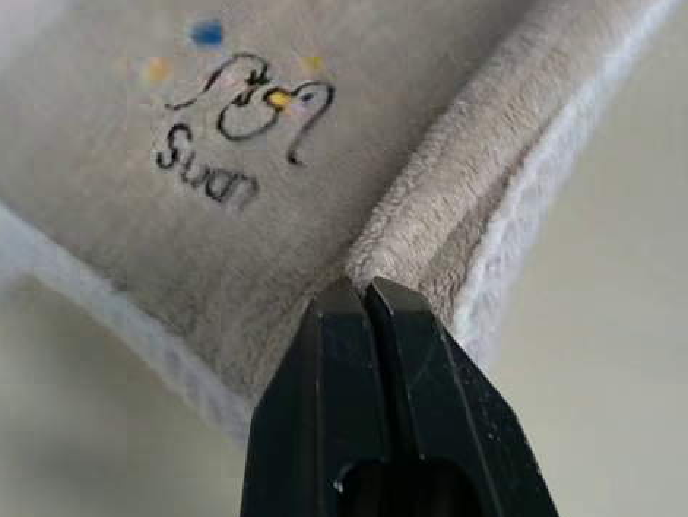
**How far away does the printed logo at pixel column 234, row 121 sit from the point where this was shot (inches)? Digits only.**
5.8

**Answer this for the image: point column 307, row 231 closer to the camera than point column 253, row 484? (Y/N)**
N

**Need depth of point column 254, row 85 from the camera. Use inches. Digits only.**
6.0

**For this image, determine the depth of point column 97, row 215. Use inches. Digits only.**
5.7

